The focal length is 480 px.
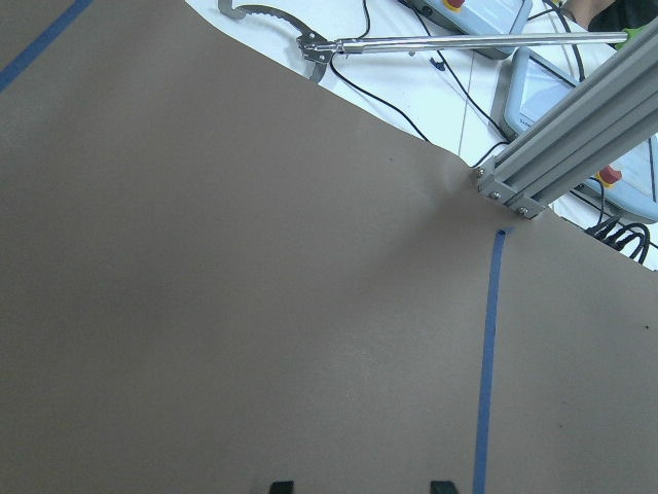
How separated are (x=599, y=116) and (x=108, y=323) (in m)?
0.37

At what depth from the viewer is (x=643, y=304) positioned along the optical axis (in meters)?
0.49

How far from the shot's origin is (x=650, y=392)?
43.9cm

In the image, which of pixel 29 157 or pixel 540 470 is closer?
pixel 29 157

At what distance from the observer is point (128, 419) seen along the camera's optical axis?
0.26 meters

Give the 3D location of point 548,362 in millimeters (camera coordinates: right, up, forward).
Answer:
(185, -95, 403)

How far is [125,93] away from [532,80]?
0.64 meters

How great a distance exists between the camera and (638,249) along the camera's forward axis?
1.920 ft

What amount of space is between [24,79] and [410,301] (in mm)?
316

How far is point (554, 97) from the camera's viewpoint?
0.76 meters

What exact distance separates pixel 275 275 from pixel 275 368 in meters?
0.07

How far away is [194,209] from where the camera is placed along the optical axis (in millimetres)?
333

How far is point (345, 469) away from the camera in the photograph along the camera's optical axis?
0.29 m

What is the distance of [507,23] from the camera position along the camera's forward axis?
2.591ft

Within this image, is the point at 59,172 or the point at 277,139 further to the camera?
the point at 277,139

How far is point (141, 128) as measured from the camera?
34.4cm

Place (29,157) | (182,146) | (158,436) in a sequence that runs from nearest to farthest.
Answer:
(158,436) < (29,157) < (182,146)

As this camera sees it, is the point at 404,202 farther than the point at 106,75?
Yes

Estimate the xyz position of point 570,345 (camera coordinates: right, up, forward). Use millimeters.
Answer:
(213, -84, 423)

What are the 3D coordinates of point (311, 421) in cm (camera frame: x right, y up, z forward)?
(-1.2, -10.7, 29.9)

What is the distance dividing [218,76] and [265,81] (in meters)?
0.04

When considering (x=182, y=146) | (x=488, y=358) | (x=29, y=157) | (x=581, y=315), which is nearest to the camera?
(x=29, y=157)

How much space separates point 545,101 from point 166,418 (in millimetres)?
715
